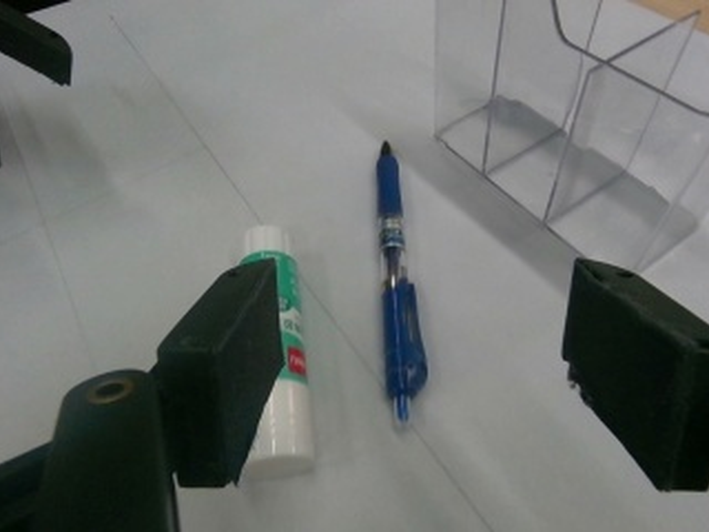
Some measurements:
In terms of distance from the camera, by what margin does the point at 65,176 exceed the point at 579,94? About 11.7 centimetres
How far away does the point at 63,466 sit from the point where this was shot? About 5.4 centimetres
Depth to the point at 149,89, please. About 32.0 centimetres
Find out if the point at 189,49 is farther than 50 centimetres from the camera No
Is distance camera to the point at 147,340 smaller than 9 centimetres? No
